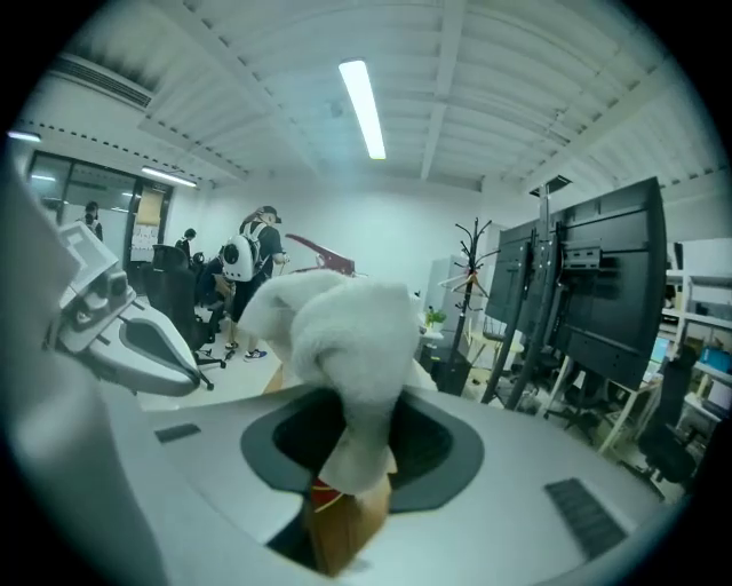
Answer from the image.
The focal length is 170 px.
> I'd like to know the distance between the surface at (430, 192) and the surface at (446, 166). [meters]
It comes to 0.480m.
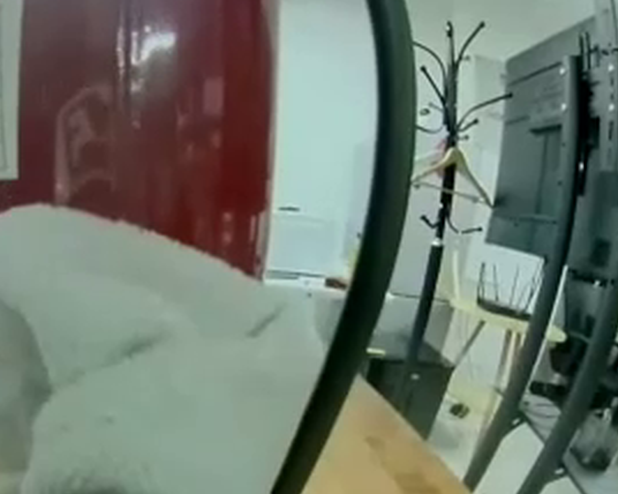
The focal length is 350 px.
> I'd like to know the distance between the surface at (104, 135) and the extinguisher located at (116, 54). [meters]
It comes to 0.021m.
